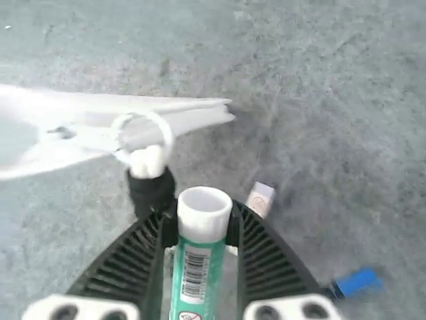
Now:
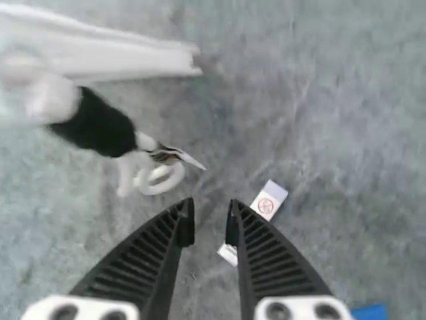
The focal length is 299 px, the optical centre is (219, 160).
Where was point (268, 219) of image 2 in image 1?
[262, 216]
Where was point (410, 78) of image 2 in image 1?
[361, 77]
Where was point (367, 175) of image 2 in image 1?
[337, 162]
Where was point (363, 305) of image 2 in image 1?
[358, 271]
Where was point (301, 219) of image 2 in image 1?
[291, 209]
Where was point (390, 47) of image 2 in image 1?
[340, 57]
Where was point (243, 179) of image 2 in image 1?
[238, 187]
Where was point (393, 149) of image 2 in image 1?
[356, 137]
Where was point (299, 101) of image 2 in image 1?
[273, 116]
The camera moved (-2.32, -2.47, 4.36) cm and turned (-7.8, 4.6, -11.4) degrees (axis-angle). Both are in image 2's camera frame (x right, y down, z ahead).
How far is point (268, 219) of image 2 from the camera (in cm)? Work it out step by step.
Match in image 1: (262, 216)
Lens distortion: small
Without the rotation = (262, 216) rotated by (7.8, -4.6, 11.4) degrees = (230, 179)
Disparity in y = 179 - 219 = -40 px
Pixels from centre = 179 - 160 = 19 px
Depth = (focal length * move down - pixels from centre * move ahead) / disparity = (299 * (-2.47) - 19 * 4.36) / (-40) = (-738.53 - 82.84) / (-40) = -821.37 / (-40) = 20.5 cm
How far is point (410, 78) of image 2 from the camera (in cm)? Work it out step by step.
Match in image 1: (361, 77)
Lens distortion: small
Without the rotation = (361, 77) rotated by (7.8, -4.6, 11.4) degrees = (355, 64)
Disparity in x = 355 - 410 = -55 px
Pixels from centre = 355 - 219 = 136 px
Depth = (focal length * move right - pixels from centre * move ahead) / disparity = (299 * (-2.32) - 136 * 4.36) / (-55) = (-693.68 - 592.96) / (-55) = -1286.64 / (-55) = 23.4 cm
